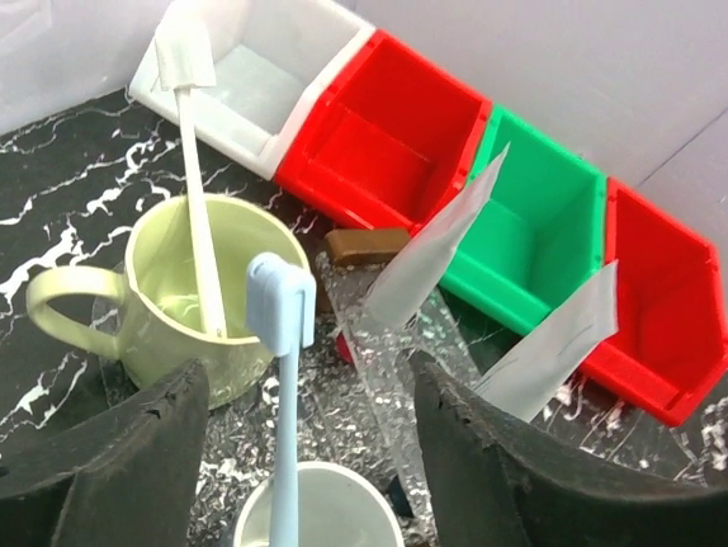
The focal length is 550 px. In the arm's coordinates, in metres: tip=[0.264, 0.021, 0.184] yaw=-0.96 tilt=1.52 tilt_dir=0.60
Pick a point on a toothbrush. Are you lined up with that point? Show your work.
Toothbrush: pixel (282, 288)
Spot straight below the gripper: (185, 532)
Error right in the picture ~ -0.009 m (as if seen from straight overhead; perspective puts the point's pixel right of the landing spot)
Error up in the picture ~ 0.027 m
Picture right, in the arm's axes = (cos(yaw), sin(yaw)) = (cos(-0.96), sin(-0.96)) = (0.574, -0.819)
Picture up, in the arm's axes = (-sin(yaw), cos(yaw)) = (0.819, 0.574)
Move = error right * picture right + error up * picture up = -0.009 * (0.574, -0.819) + 0.027 * (0.819, 0.574) = (0.017, 0.023) m
Goal = tip + move = (0.264, 0.021) + (0.017, 0.023) = (0.281, 0.044) m
Length of the move = sqrt(0.017**2 + 0.023**2) = 0.029 m
Lined up (within 0.02 m)? 0.029 >= 0.02, so no
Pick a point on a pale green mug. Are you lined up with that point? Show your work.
Pale green mug: pixel (159, 342)
Spot straight below the gripper: (185, 532)
Error right in the picture ~ -0.036 m
Error up in the picture ~ 0.059 m
Picture right, in the arm's axes = (cos(yaw), sin(yaw)) = (cos(-0.96), sin(-0.96)) = (0.574, -0.819)
Picture up, in the arm's axes = (-sin(yaw), cos(yaw)) = (0.819, 0.574)
Move = error right * picture right + error up * picture up = -0.036 * (0.574, -0.819) + 0.059 * (0.819, 0.574) = (0.028, 0.063) m
Goal = tip + move = (0.264, 0.021) + (0.028, 0.063) = (0.292, 0.084) m
Length of the move = sqrt(0.028**2 + 0.063**2) = 0.069 m
Lined up (within 0.02 m)? 0.069 >= 0.02, so no
